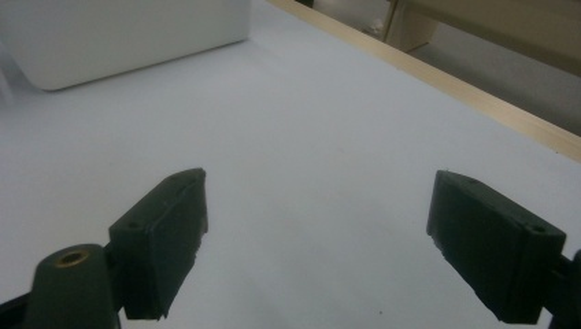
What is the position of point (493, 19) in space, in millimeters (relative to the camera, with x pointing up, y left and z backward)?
(666, -940, -1361)

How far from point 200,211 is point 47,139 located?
0.254 metres

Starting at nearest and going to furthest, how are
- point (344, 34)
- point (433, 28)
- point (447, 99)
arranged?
1. point (447, 99)
2. point (344, 34)
3. point (433, 28)

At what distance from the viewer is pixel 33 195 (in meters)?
0.222

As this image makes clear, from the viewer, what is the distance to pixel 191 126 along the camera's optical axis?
28.9 cm

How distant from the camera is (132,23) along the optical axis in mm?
309

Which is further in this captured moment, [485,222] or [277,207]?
[277,207]

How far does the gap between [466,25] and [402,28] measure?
0.435 m

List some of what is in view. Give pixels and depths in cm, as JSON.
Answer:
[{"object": "bin", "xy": [124, 37], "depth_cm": 31.2}]

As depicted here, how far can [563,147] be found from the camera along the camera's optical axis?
1.132 feet

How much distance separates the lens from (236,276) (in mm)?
193

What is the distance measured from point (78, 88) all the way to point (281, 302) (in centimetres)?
30.3

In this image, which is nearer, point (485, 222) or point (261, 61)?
point (485, 222)

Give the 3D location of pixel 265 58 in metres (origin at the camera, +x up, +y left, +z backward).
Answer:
(0.139, 0.033, -0.390)

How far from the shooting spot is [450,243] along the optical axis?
3.41 inches

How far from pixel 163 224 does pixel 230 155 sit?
0.656 feet

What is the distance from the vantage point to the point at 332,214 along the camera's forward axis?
0.761 feet

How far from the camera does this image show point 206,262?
19.8cm
